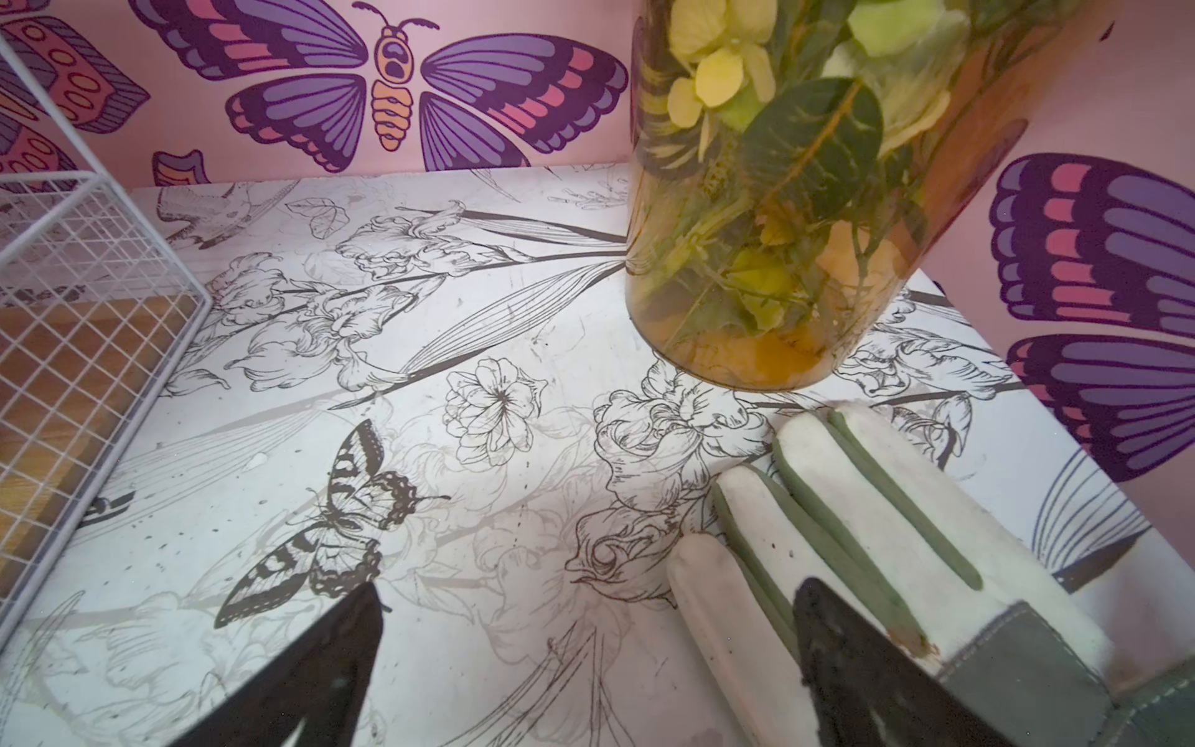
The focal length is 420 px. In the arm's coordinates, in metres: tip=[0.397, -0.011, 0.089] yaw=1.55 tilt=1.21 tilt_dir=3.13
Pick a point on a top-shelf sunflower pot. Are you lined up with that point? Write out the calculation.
Top-shelf sunflower pot: at (828, 120)
Spot straight below the gripper: (590, 670)
Error right in the picture: about 0.074 m
Error up in the picture: about 0.116 m
Picture right, in the arm's axes = (cos(yaw), sin(yaw)) = (cos(1.55), sin(1.55)) = (0.021, 1.000)
Picture up, in the arm's axes = (-sin(yaw), cos(yaw)) = (-1.000, 0.021)
Move = error right * picture right + error up * picture up = 0.074 * (0.021, 1.000) + 0.116 * (-1.000, 0.021) = (-0.114, 0.076) m
Target = tip + move = (0.397, -0.011) + (-0.114, 0.076) = (0.283, 0.065) m
Length of the move = sqrt((-0.114)^2 + 0.076^2) = 0.137 m
Lined up (within 0.02 m)? 0.137 >= 0.02, so no
